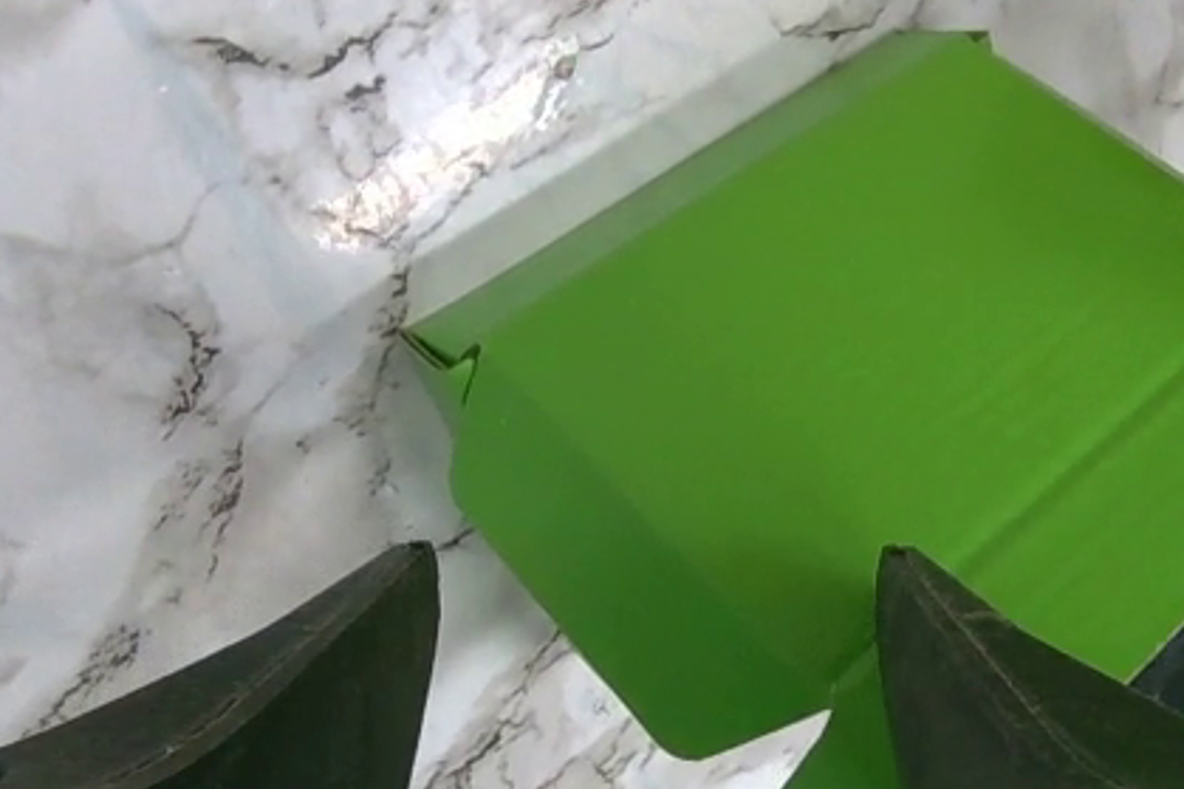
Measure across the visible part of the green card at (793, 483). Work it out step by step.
True size ≈ 13.6 cm
Edges: (595, 666), (1150, 158)
Size in pixels = sqrt((1150 - 595)^2 + (666 - 158)^2) = 752 px
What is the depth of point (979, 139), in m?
0.207
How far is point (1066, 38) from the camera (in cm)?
27.6
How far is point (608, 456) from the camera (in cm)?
16.6
